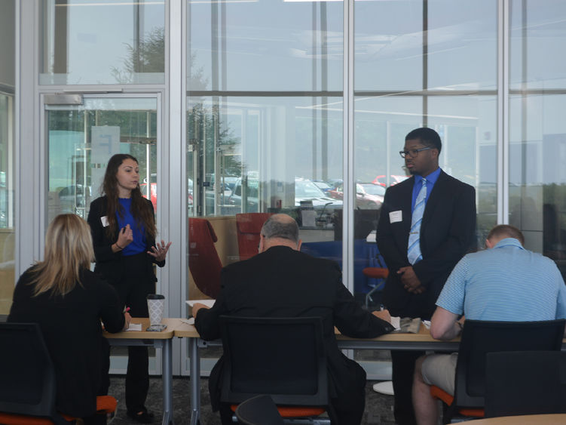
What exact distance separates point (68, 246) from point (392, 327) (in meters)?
1.64

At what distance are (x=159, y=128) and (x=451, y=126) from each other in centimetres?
246

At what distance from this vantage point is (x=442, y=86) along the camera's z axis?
531cm

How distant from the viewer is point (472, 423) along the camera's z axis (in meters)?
1.84

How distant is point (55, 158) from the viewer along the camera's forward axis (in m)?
5.62

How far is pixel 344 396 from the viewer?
118 inches

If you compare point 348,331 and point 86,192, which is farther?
point 86,192

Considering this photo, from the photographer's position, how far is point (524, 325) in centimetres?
276

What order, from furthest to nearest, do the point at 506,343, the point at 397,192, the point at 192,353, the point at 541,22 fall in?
the point at 541,22 → the point at 397,192 → the point at 192,353 → the point at 506,343

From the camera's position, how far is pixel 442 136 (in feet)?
17.4

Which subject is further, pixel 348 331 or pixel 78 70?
pixel 78 70

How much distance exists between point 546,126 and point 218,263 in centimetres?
296

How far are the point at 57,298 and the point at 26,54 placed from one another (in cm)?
348

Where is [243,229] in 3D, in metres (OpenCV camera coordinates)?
(-0.33, 0.14, 5.46)

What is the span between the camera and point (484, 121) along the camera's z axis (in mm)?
5328

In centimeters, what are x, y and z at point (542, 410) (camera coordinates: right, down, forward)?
(88, 67, 219)

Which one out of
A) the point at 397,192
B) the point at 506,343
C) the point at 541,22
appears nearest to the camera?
the point at 506,343

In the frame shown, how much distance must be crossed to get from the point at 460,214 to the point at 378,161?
1.40m

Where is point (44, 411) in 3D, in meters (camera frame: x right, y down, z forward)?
(-1.03, 0.85, 2.77)

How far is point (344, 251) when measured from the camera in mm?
5453

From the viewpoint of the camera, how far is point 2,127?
18.6 feet

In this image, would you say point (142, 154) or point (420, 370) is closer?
point (420, 370)

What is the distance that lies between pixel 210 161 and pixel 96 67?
130 centimetres
